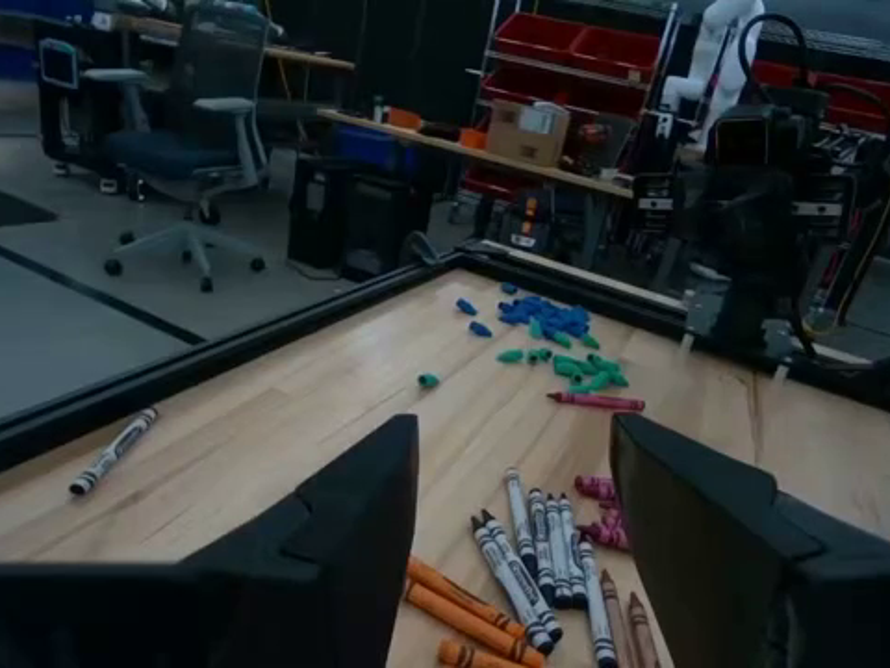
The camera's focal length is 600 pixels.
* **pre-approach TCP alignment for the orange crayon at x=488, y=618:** Left by 0 cm and down by 17 cm
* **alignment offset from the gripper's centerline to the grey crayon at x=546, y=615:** Right by 3 cm and down by 17 cm
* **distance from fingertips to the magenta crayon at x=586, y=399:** 43 cm
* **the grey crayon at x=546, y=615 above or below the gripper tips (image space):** Below
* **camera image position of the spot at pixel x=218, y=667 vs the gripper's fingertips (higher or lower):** Lower
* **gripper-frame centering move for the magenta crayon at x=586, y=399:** Right by 9 cm and down by 17 cm
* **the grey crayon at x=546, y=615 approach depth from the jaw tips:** 13 cm
